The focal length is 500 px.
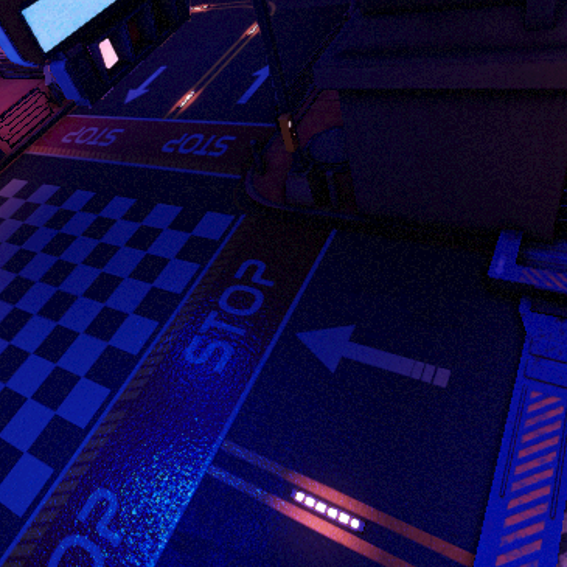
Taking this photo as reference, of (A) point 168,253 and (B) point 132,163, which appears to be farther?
(B) point 132,163

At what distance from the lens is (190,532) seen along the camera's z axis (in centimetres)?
826

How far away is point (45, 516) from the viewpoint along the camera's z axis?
29.2 ft

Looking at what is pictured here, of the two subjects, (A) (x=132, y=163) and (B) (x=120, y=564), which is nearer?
(B) (x=120, y=564)

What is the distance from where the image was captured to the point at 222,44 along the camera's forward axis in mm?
20910

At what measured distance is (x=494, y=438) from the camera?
8301mm

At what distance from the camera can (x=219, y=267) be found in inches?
474

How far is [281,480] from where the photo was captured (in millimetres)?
8503

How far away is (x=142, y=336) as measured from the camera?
11.2 meters

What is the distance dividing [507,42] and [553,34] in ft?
1.93

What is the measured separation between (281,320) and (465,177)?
4.56 m

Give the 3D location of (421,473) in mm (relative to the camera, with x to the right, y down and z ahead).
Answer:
(2070, 2895, 8179)

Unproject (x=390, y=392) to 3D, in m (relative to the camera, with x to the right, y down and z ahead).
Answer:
(1.81, 1.87, 9.13)

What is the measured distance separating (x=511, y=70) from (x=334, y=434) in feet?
21.0

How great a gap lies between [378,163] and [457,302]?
3.16m

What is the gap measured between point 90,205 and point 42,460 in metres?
8.21

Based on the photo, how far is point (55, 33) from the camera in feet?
18.1

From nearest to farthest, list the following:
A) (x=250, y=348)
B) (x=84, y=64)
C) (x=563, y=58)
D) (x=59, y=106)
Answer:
(x=84, y=64) → (x=563, y=58) → (x=250, y=348) → (x=59, y=106)

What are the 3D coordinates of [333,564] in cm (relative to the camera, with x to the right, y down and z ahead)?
(66, 404, 761)

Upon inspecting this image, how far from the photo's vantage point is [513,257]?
9.89 m

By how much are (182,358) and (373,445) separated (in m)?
4.24

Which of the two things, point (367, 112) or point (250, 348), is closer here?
point (367, 112)

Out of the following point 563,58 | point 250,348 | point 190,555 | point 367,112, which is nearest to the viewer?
point 563,58
